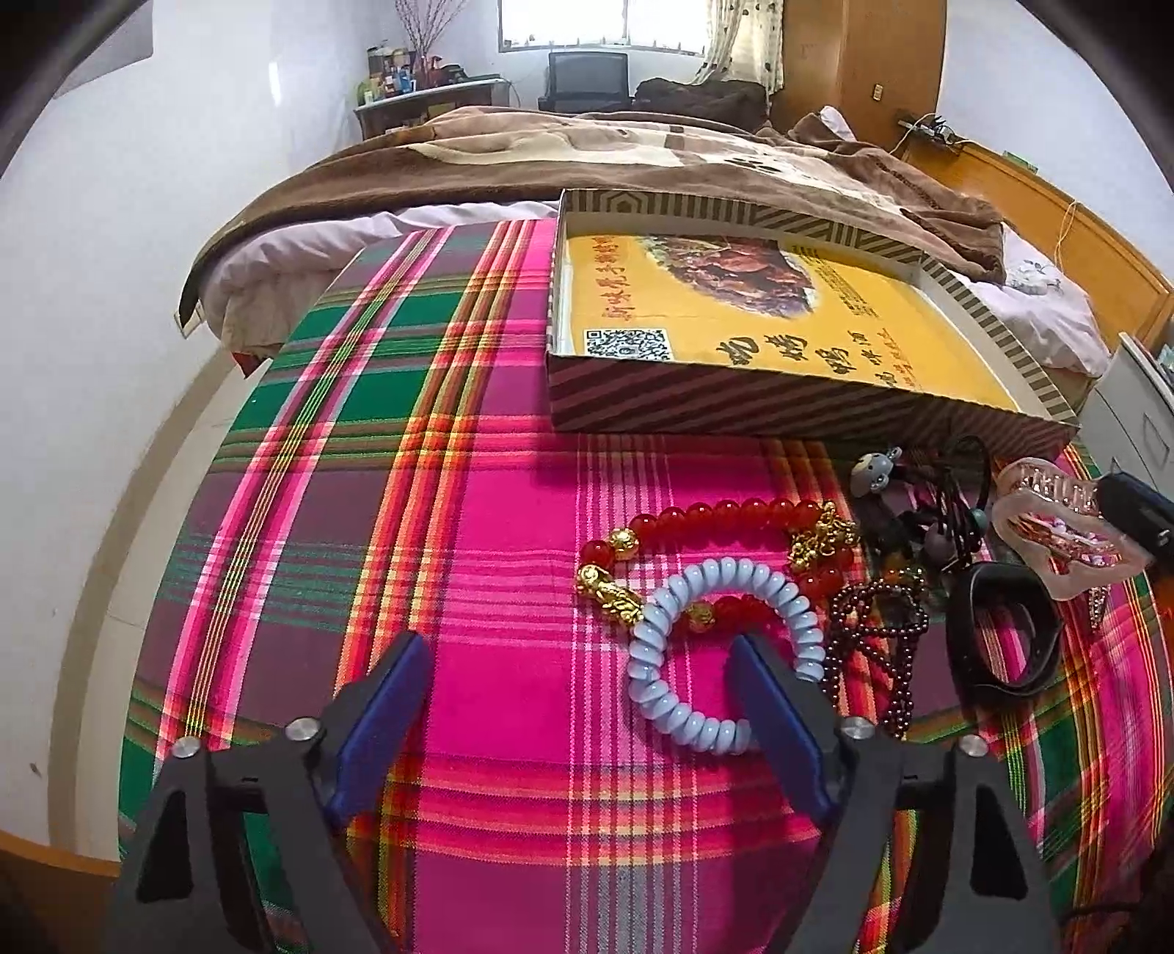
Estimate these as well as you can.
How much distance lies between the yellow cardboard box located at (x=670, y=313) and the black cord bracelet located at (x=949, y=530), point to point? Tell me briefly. roughly 17 centimetres
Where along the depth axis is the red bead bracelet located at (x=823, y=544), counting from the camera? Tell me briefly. Depth: 13 centimetres.
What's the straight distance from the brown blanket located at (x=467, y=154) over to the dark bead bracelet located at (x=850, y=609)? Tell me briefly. Somewhere around 86 centimetres.
